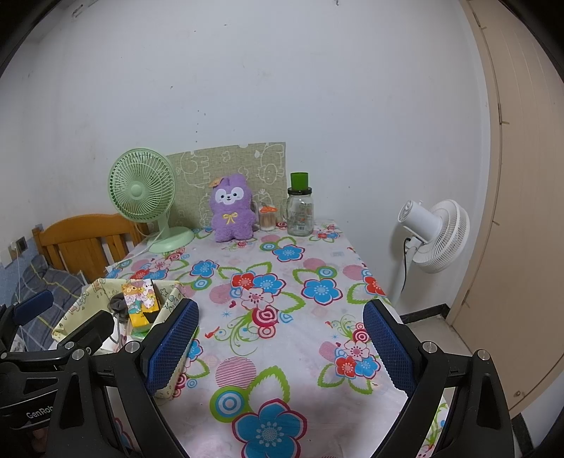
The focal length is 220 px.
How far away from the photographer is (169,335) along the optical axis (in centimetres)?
7.8

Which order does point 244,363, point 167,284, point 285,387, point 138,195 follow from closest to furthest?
point 285,387 < point 244,363 < point 167,284 < point 138,195

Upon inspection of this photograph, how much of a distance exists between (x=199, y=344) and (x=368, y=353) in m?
0.265

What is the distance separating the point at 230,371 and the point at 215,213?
19.51 inches

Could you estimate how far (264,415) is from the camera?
20.1 centimetres

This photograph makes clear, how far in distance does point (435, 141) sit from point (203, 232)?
101.9 cm

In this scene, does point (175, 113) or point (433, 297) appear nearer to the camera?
point (175, 113)

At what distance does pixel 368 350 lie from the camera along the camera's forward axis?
28.2 centimetres

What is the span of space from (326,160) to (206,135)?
1.396 ft

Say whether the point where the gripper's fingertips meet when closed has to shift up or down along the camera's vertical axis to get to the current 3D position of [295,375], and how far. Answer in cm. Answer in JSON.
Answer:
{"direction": "down", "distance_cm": 14.6}

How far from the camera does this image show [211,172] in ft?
2.327

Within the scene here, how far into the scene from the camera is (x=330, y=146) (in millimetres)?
695

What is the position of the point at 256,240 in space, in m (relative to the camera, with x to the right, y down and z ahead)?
(-0.073, -0.003, 0.659)

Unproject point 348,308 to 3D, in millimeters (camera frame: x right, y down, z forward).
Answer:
(126, 123, 371)

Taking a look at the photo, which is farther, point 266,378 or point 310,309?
point 310,309

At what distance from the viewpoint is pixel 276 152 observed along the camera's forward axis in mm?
697

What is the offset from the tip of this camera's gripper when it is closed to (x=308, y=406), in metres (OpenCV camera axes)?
(0.034, 0.168, 0.082)

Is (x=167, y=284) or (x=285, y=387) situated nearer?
(x=285, y=387)

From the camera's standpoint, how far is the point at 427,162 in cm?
72.0

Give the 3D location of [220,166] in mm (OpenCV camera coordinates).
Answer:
(-207, -262, 703)

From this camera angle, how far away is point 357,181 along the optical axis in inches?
29.52

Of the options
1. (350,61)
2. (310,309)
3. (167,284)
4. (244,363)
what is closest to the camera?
(244,363)

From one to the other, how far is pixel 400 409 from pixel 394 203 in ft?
2.552

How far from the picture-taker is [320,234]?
2.226 ft

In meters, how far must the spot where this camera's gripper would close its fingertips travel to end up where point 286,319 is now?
0.249

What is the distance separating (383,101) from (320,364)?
84.8cm

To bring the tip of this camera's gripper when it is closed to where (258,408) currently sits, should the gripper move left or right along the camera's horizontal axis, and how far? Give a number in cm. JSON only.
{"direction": "left", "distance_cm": 2.8}
